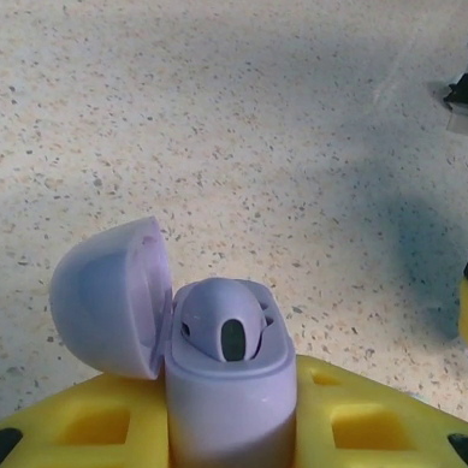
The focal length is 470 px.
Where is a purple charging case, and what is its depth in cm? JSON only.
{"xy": [229, 404], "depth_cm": 6.5}
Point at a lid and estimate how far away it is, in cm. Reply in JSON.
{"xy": [112, 296], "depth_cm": 6.6}
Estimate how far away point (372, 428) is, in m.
0.070
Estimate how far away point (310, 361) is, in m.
0.085
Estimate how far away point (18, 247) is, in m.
0.204
